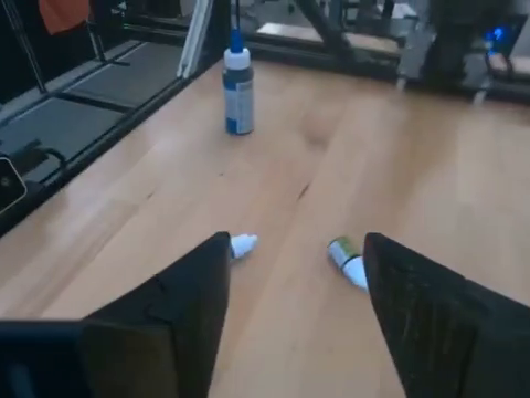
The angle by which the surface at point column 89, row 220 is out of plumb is 90 degrees.
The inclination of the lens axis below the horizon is 43 degrees.
